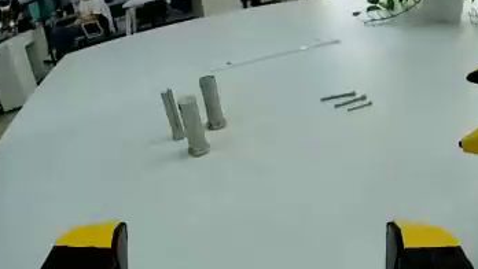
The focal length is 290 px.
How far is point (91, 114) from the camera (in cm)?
43.8
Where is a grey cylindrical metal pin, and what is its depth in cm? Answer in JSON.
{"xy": [206, 83], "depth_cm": 33.3}
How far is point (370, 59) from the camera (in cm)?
49.9
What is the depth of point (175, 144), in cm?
33.5
